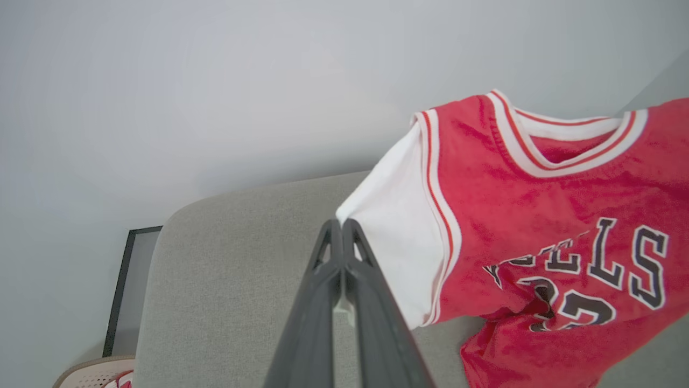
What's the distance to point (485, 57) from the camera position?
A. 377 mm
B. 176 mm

A

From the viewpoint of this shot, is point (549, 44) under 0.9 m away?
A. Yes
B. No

A

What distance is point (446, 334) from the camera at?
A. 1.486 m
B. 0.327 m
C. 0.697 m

B

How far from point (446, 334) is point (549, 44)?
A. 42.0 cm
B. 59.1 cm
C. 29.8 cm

A

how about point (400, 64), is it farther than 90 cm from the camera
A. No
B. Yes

A

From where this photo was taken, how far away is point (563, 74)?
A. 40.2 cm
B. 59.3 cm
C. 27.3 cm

A

